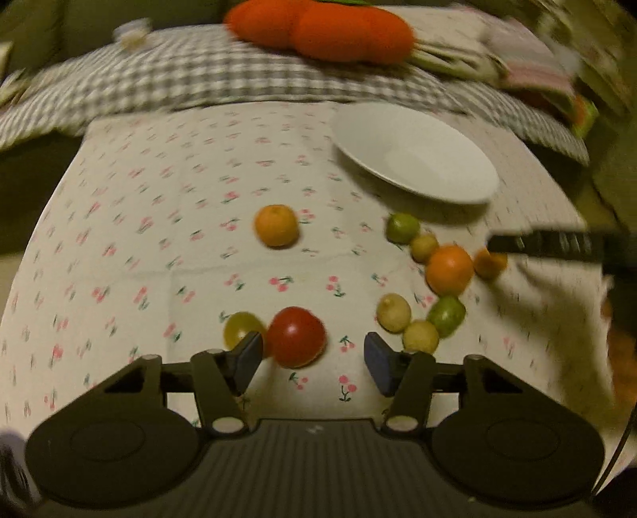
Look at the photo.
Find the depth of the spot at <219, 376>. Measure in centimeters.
It's about 8.4 cm away.
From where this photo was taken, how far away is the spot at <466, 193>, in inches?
That's 11.4 in.
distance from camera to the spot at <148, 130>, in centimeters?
Looks like 33.5 cm.
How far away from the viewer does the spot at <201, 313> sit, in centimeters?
The spot at <201, 313> sits about 20.2 cm away.
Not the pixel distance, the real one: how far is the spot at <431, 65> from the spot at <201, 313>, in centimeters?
Roughly 72.6 cm in a straight line.
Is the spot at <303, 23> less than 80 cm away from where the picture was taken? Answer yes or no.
Yes.
